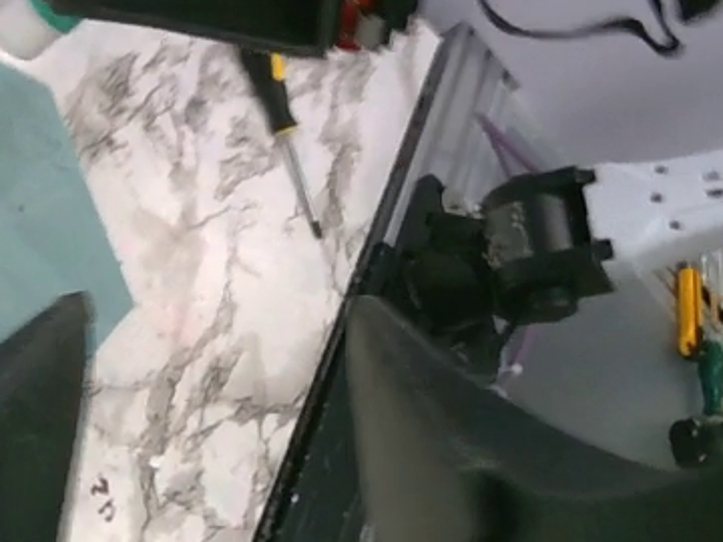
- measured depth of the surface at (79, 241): 15 inches.
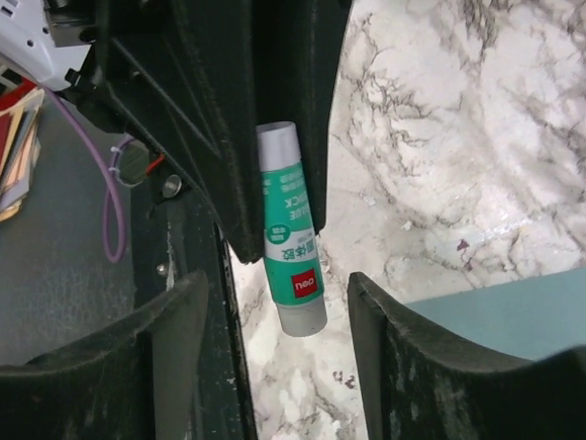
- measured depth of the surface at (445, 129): 13 inches.
